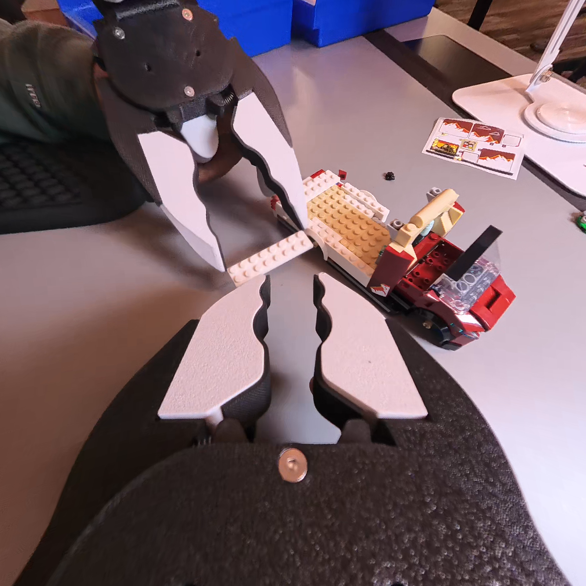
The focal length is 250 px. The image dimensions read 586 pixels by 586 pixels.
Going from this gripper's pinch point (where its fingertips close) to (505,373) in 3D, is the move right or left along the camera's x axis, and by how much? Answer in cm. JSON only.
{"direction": "right", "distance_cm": 14.3}

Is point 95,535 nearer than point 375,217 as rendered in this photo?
Yes

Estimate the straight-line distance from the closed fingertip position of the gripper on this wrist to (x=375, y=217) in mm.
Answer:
108

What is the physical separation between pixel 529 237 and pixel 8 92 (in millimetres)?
478

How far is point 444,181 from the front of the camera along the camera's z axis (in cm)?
25.4

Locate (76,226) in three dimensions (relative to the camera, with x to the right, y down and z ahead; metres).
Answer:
(-0.203, -0.063, 0.230)

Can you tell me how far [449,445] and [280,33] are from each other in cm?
57.7

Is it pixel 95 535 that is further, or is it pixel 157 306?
pixel 157 306

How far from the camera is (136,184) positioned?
0.776ft

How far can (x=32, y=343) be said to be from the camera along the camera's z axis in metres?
0.178

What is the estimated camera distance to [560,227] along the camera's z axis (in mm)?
223

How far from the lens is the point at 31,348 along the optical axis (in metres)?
0.176

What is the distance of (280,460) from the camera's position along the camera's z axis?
51 millimetres

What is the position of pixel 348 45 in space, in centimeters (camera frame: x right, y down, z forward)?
(9.4, -41.8, 41.5)

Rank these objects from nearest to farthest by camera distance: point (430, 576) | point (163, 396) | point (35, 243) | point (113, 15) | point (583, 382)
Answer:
1. point (430, 576)
2. point (163, 396)
3. point (113, 15)
4. point (583, 382)
5. point (35, 243)

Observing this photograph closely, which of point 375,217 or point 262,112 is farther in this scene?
point 375,217

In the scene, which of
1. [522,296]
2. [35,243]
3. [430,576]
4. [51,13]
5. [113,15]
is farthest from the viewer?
[51,13]

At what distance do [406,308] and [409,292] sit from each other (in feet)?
0.048

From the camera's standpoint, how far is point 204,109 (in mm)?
160

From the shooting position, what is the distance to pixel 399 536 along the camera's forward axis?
4.1 centimetres

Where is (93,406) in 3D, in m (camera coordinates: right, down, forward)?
(-0.128, 0.073, 0.158)

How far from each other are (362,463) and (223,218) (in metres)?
0.227

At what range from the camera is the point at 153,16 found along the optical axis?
138 millimetres

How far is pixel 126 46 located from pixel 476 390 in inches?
11.49

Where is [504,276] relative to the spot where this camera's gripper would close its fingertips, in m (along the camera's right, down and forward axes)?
(0.172, -0.005, 0.055)

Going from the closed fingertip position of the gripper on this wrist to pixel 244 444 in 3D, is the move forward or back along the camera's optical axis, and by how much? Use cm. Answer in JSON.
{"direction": "back", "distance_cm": 9.1}

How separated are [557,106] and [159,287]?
48.9 cm
